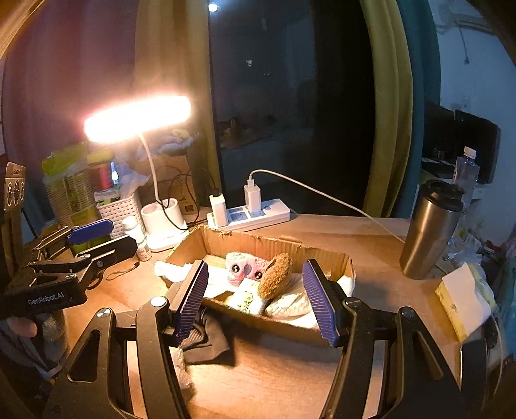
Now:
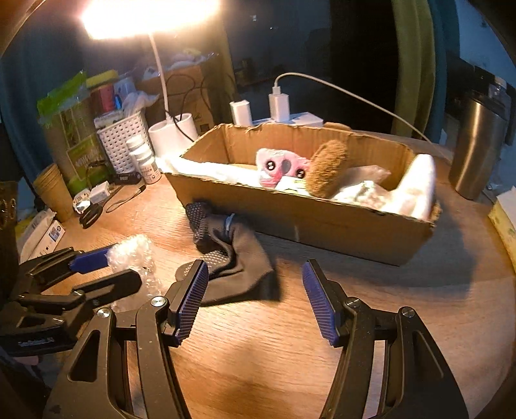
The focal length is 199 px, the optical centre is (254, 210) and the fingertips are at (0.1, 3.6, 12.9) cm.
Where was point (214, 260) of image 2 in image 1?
[193, 336]
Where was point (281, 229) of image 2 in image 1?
[238, 322]
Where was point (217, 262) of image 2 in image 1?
[195, 338]
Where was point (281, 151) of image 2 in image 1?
[245, 255]
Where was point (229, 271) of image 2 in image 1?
[202, 344]
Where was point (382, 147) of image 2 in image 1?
[325, 256]
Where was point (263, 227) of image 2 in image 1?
[227, 318]
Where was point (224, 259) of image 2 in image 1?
[199, 337]
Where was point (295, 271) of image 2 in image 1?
[247, 348]
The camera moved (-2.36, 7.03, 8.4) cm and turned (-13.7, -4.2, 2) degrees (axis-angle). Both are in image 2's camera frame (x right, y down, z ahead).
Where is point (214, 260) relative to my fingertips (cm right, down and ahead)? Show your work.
Same point in image 1: (193, 336)
Lens distortion: too large to triangulate
Estimated depth ≈ 17.6 cm
Right of the camera ≈ -3.7 cm
Down from the camera ≈ 4.5 cm
From the fingertips = (right, down, depth) - fingertips = (-3.7, 4.5, 17.6) - (0.1, 3.6, 12.9) = (-3.8, 0.9, 4.7) cm
Between the fingers? no
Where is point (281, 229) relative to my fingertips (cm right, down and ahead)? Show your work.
Same point in image 1: (238, 322)
Lens distortion: too large to triangulate
Estimated depth ≈ 18.1 cm
Right of the camera = (x - centre x) × depth / focal length = (281 - 254) × 18.1 / 199 = 2.5 cm
Down from the camera = (y - centre y) × depth / focal length = (229 - 210) × 18.1 / 199 = 1.7 cm
From the fingertips = (right, down, depth) - fingertips = (2.5, 1.7, 18.1) - (0.1, 3.6, 12.9) = (2.4, -1.9, 5.2) cm
Between the fingers? no
